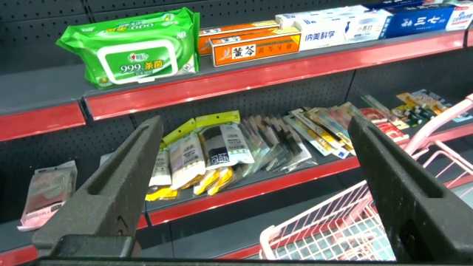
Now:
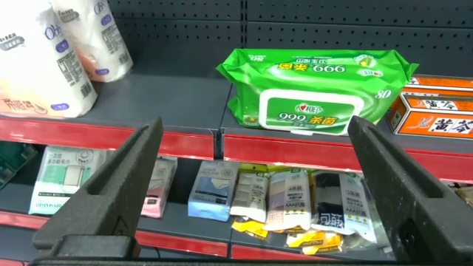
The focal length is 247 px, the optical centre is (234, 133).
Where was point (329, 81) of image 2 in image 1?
[142, 33]
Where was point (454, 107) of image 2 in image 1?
[238, 39]
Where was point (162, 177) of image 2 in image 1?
[62, 183]
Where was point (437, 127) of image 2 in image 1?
[236, 55]
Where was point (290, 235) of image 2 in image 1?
[195, 185]
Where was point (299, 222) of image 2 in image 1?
[197, 171]
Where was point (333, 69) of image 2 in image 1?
[145, 25]
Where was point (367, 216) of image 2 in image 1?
[245, 148]
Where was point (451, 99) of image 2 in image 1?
[237, 35]
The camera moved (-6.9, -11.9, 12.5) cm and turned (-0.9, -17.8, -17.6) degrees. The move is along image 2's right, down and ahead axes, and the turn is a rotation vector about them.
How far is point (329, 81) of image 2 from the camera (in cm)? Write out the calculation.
In image 1: (142, 33)
Lens distortion: small
Corrected for the turn = (142, 33) rotated by (0.9, 17.8, 17.6) degrees = (254, 22)
Shift in x = 254 - 329 = -75 px
Pixels from centre = 254 - 234 = 20 px
Depth = (focal length * move right - pixels from centre * move ahead) / shift = (247 * (-6.9) - 20 * 12.5) / (-75) = (-1704.3 - 250) / (-75) = -1954.3 / (-75) = 26.1 cm
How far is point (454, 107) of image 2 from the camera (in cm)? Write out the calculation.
In image 1: (238, 39)
Lens distortion: small
Corrected for the turn = (238, 39) rotated by (0.9, 17.8, 17.6) degrees = (349, 46)
Shift in x = 349 - 454 = -105 px
Pixels from centre = 349 - 234 = 115 px
Depth = (focal length * move right - pixels from centre * move ahead) / shift = (247 * (-6.9) - 115 * 12.5) / (-105) = (-1704.3 - 1437.5) / (-105) = -3141.8 / (-105) = 29.9 cm
